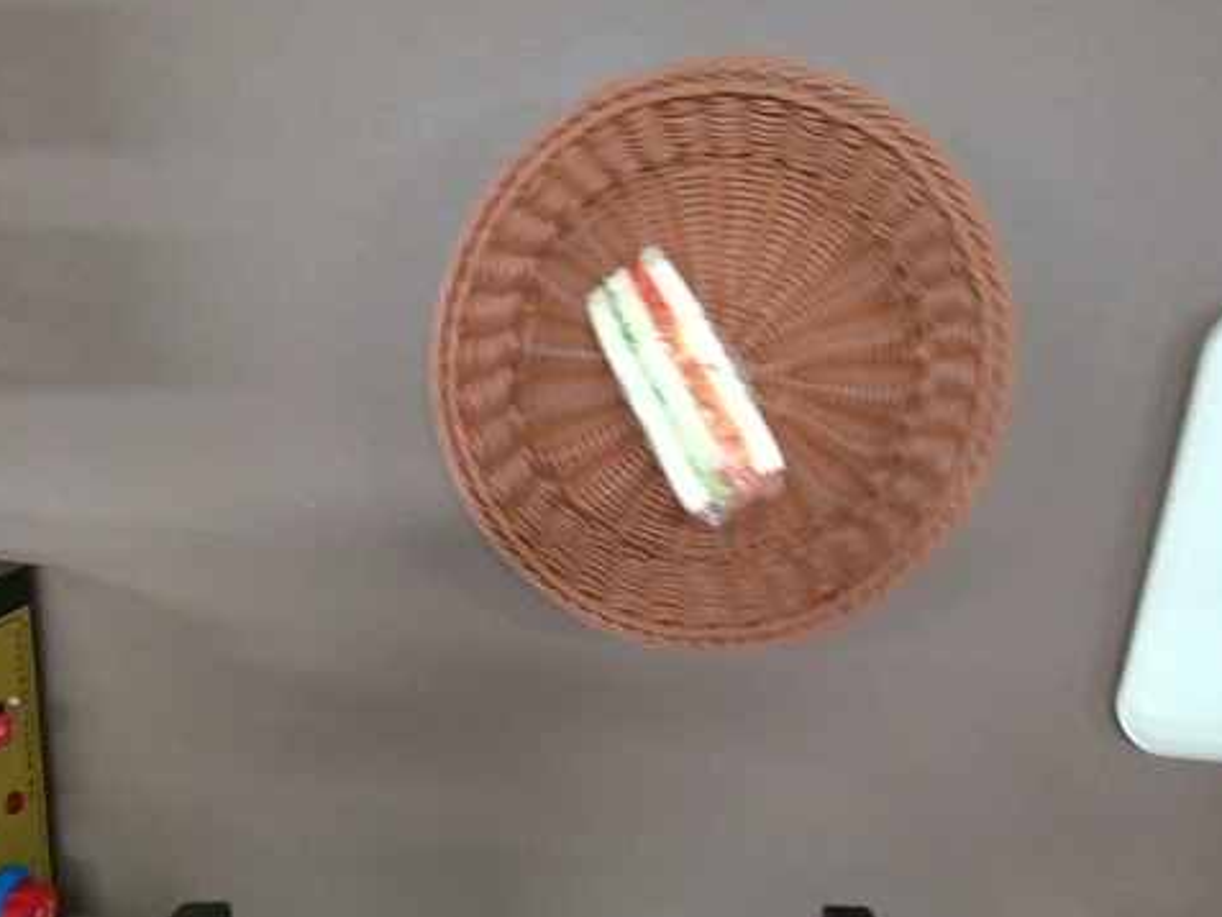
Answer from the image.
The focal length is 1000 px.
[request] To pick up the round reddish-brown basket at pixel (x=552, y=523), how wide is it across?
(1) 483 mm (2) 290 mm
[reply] 2
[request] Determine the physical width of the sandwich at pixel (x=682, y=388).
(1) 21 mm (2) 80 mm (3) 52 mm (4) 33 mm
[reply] 3
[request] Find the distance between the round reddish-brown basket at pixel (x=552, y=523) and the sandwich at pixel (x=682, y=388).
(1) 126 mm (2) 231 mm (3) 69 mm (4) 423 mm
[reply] 1
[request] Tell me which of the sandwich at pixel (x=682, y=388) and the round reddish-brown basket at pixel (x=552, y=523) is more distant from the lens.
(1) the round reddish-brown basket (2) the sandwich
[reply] 1
